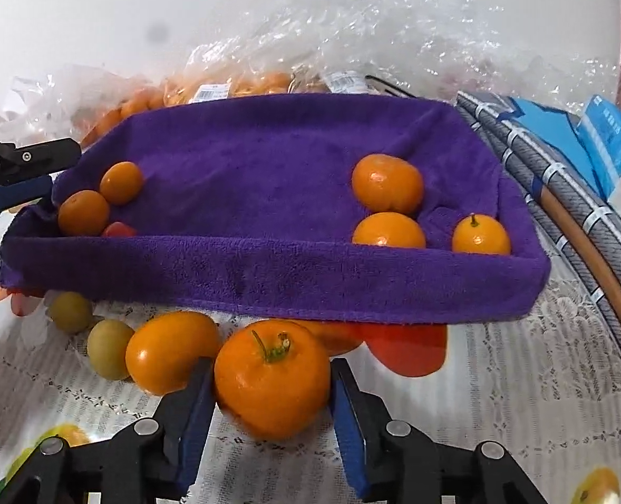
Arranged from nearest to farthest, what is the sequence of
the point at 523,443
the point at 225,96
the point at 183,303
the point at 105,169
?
the point at 523,443 < the point at 183,303 < the point at 105,169 < the point at 225,96

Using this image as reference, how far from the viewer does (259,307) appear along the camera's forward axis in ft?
0.47

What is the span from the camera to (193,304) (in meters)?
0.15

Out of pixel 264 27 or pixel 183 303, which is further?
pixel 264 27

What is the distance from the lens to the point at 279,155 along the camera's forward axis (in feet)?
0.83

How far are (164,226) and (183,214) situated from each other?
0.01 m

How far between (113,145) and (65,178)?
2.77 inches

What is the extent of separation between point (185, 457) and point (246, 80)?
37.3 centimetres

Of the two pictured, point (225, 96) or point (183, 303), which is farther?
point (225, 96)

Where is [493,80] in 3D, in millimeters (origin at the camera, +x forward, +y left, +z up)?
(305, -225, 210)

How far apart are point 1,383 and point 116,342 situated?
107 millimetres

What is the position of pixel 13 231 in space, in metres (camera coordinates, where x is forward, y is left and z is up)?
(0.162, 0.213, 0.022)

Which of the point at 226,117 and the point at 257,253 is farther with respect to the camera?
the point at 226,117

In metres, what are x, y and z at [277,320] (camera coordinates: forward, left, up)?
(0.115, 0.012, -0.025)

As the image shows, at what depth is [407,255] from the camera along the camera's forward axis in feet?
0.41

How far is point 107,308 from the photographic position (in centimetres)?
15.6

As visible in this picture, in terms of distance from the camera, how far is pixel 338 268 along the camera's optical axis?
0.13 meters

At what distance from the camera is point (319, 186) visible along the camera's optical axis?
8.48 inches

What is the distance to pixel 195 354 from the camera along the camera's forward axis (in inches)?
4.37

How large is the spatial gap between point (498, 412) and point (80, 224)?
0.852 feet

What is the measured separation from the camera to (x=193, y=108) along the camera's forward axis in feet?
0.94

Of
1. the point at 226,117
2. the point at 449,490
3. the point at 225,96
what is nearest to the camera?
the point at 449,490

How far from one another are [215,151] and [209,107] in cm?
5.9
